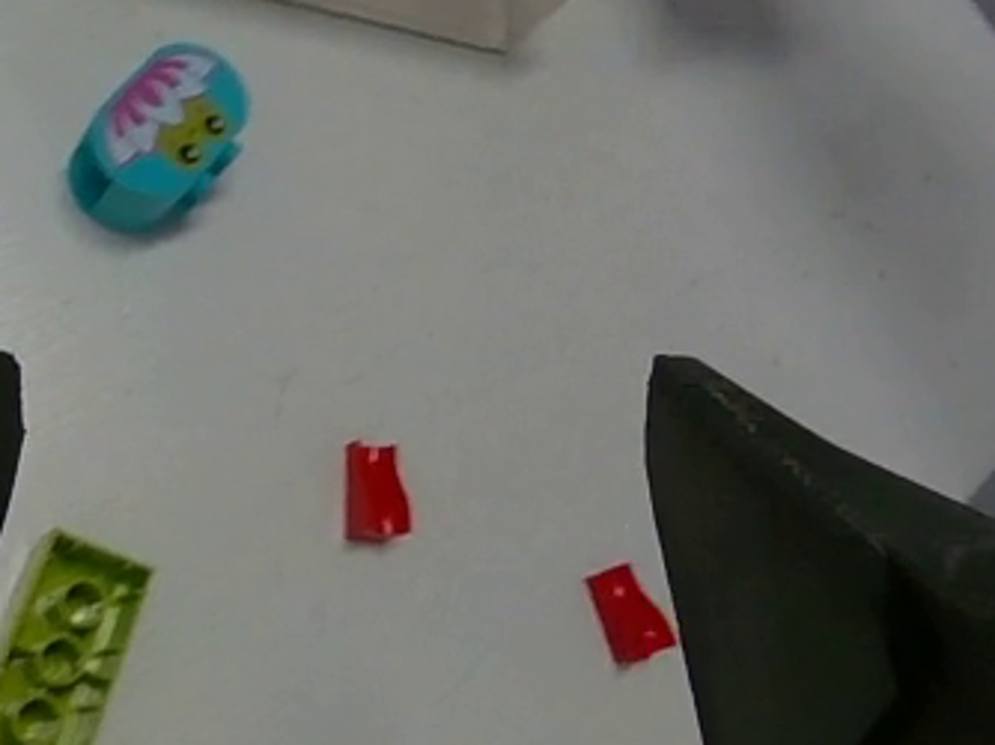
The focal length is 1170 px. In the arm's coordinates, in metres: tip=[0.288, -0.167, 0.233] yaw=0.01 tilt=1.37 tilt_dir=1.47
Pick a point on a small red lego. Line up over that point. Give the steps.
Small red lego: at (373, 490)
Where the gripper would land: (2, 609)
Error right in the image ≈ 0.117 m
Error up in the image ≈ 0.050 m
Image right, in the arm's axes = (cos(yaw), sin(yaw)) = (cos(0.01), sin(0.01)) = (1.000, 0.010)
Image up, in the arm's axes = (-sin(yaw), cos(yaw)) = (-0.010, 1.000)
Move = error right × image right + error up × image up = 0.117 × (1.000, 0.010) + 0.050 × (-0.010, 1.000) = (0.117, 0.051) m
Target = tip + move = (0.288, -0.167) + (0.117, 0.051) = (0.405, -0.116) m
Length of the move = √(0.117² + 0.051²) = 0.128 m
Lined up before moving (within 0.02 m)? 0.128 ≥ 0.02, so no
